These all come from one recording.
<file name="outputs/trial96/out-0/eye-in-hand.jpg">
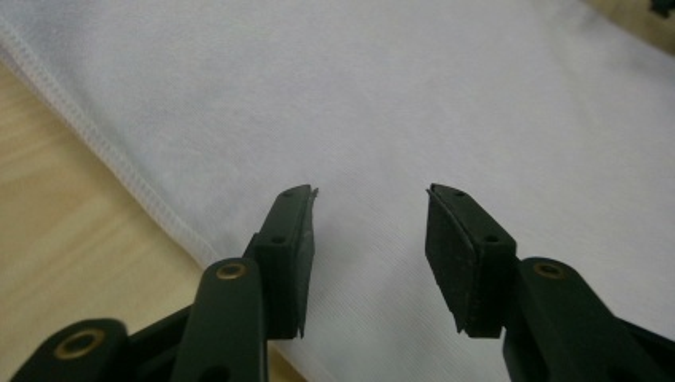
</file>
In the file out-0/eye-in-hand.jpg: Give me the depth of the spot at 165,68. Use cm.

16.6 cm

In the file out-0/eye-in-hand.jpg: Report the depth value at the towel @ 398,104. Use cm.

19.1 cm

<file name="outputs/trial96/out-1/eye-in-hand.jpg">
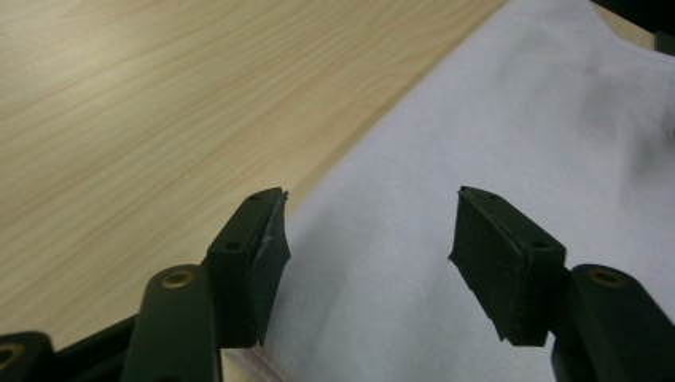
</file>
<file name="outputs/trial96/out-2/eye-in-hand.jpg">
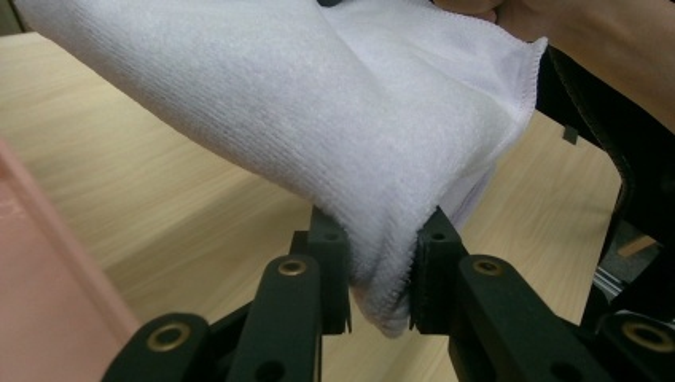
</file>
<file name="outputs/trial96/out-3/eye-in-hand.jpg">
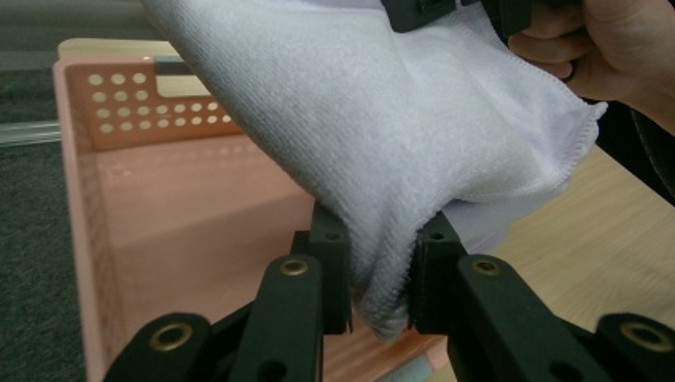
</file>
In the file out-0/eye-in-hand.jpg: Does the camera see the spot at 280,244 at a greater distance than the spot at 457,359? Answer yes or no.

no

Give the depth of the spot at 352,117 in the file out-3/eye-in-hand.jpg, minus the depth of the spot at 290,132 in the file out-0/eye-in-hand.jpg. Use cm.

-7.1 cm

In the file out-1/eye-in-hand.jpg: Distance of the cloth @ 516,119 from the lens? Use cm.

23.0 cm

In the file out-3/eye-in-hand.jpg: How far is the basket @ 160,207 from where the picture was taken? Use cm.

28.9 cm

